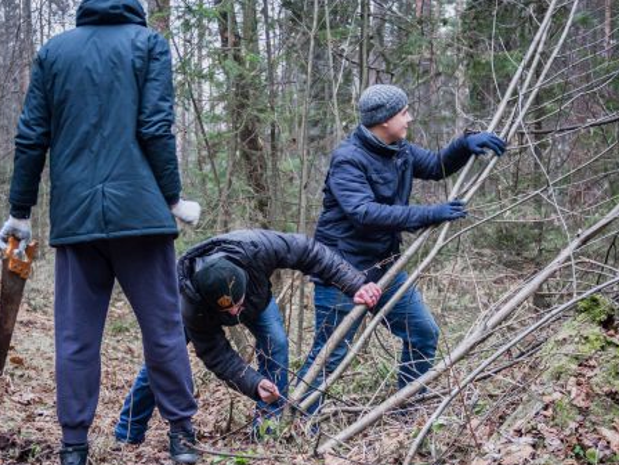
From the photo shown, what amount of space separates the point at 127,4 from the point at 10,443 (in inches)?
95.9

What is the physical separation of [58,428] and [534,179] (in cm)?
472

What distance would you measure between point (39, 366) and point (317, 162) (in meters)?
4.52

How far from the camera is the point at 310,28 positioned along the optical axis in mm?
7710

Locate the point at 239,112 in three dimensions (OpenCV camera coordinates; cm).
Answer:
(-77, -132, 836)

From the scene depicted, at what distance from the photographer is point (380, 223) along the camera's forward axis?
14.7 feet

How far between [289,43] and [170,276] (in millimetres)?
5120

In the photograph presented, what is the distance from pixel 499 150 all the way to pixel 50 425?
3.54 meters

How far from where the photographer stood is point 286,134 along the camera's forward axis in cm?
839

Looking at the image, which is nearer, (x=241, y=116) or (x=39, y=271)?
(x=241, y=116)

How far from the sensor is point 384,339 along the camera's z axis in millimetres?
5819

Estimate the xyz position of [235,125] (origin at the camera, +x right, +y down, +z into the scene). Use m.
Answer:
(-0.81, -1.17, 8.25)

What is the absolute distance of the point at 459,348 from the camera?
3.92 metres

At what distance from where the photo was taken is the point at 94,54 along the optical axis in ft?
11.6

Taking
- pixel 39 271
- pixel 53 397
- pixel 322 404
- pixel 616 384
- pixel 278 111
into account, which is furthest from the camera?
pixel 39 271

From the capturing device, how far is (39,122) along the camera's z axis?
142 inches

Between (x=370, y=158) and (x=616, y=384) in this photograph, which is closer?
(x=616, y=384)

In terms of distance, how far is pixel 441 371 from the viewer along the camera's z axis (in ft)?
12.2

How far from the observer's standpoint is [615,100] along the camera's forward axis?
7.10 m

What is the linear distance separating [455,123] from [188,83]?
10.4 feet

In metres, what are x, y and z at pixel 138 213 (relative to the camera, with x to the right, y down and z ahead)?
(-0.78, -0.09, 3.46)

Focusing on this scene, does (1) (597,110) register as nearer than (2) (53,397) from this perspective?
No

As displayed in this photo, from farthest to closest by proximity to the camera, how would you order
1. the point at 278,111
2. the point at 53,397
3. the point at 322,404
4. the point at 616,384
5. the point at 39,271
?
the point at 39,271 > the point at 278,111 > the point at 53,397 > the point at 322,404 > the point at 616,384
